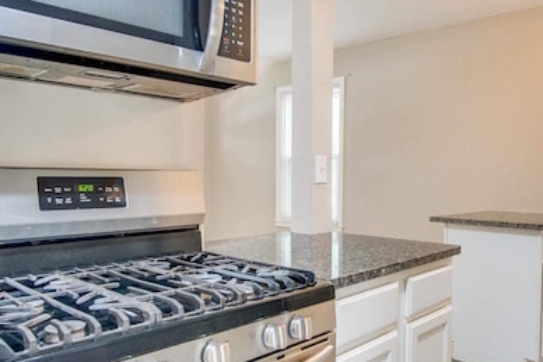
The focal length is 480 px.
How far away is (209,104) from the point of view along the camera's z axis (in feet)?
17.7

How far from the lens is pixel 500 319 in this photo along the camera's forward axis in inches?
104

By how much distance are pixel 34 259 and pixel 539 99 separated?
10.8ft

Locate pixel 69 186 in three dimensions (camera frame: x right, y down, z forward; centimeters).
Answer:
(-51, 1, 130)

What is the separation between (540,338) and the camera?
2.47 meters

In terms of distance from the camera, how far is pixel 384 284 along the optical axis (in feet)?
4.48

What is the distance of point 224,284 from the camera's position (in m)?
1.07

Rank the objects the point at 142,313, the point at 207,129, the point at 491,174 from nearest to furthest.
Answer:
the point at 142,313 → the point at 491,174 → the point at 207,129

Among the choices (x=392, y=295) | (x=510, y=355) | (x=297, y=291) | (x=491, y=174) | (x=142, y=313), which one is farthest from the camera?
(x=491, y=174)

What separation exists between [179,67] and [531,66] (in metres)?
3.00

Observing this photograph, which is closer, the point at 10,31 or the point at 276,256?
the point at 10,31

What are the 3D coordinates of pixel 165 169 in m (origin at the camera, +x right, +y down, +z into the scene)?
(-0.32, -0.03, 1.52)

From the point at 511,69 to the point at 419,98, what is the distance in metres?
0.80

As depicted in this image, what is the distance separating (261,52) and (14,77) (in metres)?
3.80

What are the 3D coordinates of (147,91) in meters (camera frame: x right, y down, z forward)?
(-0.36, -0.26, 1.47)

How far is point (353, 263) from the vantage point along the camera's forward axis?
4.51ft

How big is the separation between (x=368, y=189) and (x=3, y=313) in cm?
375

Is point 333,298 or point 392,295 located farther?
point 392,295

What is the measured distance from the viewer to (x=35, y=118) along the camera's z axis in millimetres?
1300

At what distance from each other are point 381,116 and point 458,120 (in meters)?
0.75

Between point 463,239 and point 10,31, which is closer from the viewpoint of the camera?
point 10,31

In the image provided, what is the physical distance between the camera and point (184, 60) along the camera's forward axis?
47.7 inches

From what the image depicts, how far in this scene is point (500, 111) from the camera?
3.44 meters
